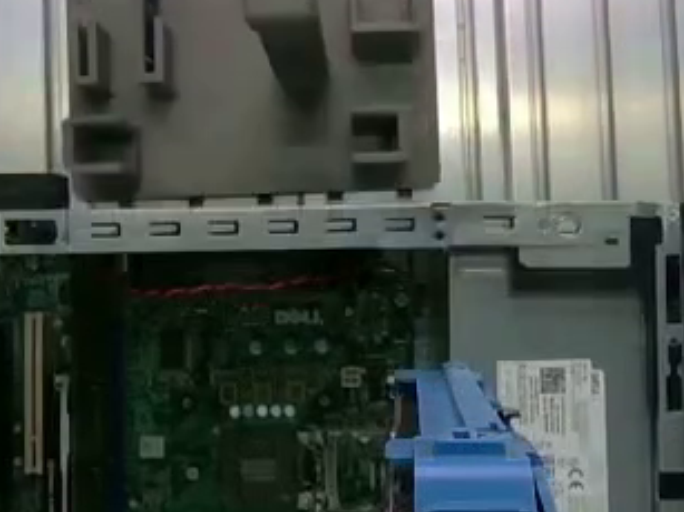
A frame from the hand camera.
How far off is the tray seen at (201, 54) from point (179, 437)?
The distance from point (179, 437) to the tray seen at (201, 54) is 8.4 in.
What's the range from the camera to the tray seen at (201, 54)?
The tray seen at (201, 54) is at a depth of 20.0 in.
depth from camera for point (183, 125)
Point (183, 125) lies at roughly 19.9 in from the camera.
